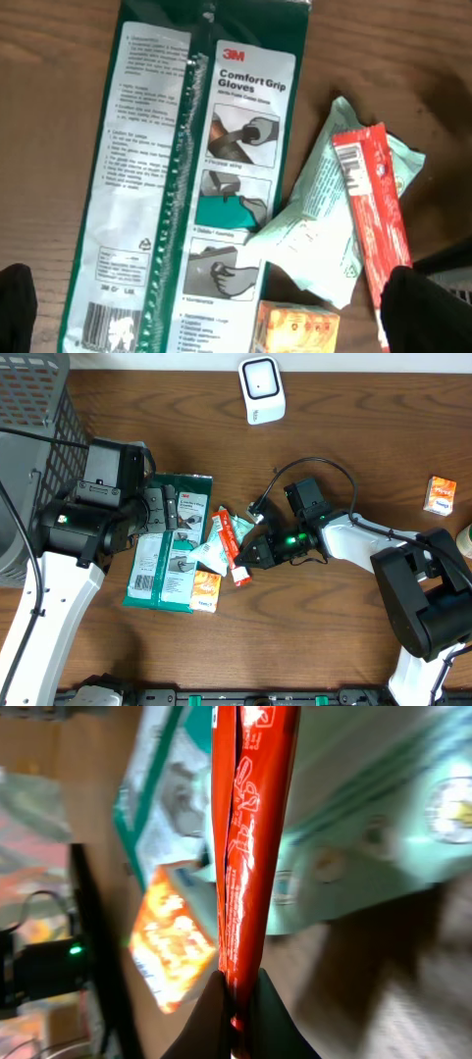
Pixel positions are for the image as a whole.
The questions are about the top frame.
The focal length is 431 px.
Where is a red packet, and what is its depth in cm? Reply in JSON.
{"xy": [375, 210], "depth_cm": 28.3}
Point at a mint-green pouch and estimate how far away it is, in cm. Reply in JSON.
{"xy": [321, 237], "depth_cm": 28.2}
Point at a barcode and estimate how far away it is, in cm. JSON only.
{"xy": [110, 325], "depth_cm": 27.9}
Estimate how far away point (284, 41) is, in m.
0.314
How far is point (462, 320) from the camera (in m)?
0.067
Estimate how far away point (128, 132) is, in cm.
29.3
